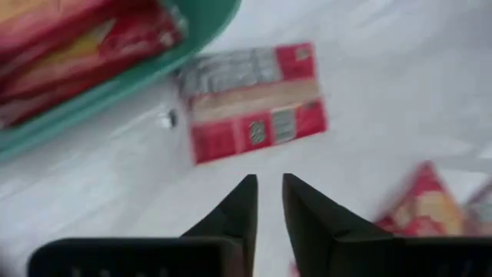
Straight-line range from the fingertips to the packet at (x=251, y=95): 6 in.
